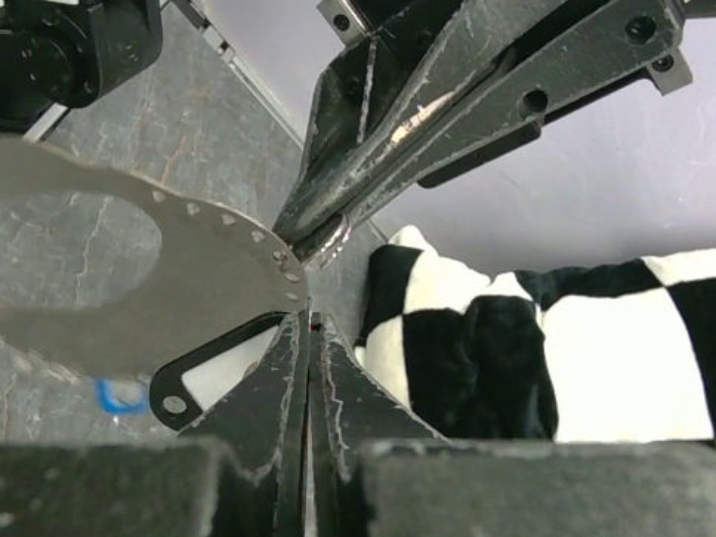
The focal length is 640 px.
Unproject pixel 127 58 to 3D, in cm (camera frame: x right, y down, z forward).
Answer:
(-14.0, -12.7, 37.6)

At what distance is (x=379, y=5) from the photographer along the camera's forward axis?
21.9cm

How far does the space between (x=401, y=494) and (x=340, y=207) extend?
146mm

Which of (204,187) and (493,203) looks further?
(493,203)

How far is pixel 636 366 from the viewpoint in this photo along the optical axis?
1.958 feet

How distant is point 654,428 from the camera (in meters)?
0.58

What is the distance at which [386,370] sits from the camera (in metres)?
0.63

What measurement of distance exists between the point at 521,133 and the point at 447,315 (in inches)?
16.57

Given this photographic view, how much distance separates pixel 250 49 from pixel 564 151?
0.38 m

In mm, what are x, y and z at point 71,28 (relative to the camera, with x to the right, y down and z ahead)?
(-159, -133, 341)

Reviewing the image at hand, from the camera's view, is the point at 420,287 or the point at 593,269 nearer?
the point at 420,287

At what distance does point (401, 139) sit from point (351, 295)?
0.54m

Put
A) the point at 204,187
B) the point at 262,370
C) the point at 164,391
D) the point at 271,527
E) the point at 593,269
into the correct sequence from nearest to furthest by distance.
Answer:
the point at 271,527, the point at 262,370, the point at 164,391, the point at 204,187, the point at 593,269

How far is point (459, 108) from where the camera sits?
17.9 centimetres

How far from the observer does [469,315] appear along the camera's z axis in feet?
2.04

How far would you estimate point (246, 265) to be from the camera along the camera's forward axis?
6.51 inches

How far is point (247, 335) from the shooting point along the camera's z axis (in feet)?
0.55

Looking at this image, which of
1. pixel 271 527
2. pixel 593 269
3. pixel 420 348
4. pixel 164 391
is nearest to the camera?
pixel 271 527

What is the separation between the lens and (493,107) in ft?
0.59

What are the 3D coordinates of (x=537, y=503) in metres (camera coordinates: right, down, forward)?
(0.009, 0.011, 0.032)

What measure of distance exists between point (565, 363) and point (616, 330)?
0.06 m

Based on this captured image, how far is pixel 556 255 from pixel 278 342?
30.85 inches

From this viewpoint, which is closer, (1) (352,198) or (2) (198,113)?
(1) (352,198)
